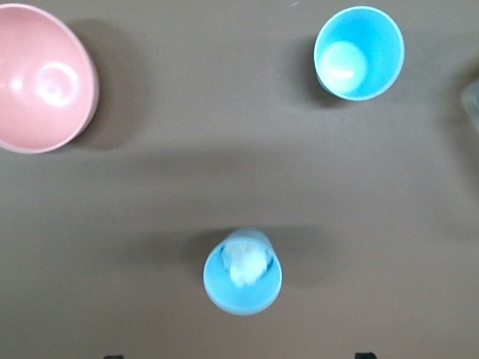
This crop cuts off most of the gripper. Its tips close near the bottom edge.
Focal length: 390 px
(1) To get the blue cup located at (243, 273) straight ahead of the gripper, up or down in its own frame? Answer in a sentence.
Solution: To aim directly at the blue cup located at (243, 273), the end effector must shift, in its own frame, down.
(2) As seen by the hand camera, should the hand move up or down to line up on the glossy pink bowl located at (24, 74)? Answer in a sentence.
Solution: In my own camera frame, to point at the glossy pink bowl located at (24, 74) I have to go up.
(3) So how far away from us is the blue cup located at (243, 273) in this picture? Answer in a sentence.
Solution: The distance from the camera to the blue cup located at (243, 273) is 0.441 m.
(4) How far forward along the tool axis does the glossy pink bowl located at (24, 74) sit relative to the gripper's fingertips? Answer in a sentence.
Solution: The approach-axis offset between the TCP and the glossy pink bowl located at (24, 74) is 0.263 m.
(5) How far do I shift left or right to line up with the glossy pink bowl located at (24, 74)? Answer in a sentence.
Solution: The left/right displacement of the glossy pink bowl located at (24, 74) relative to the tool tip is 0.239 m to the left.
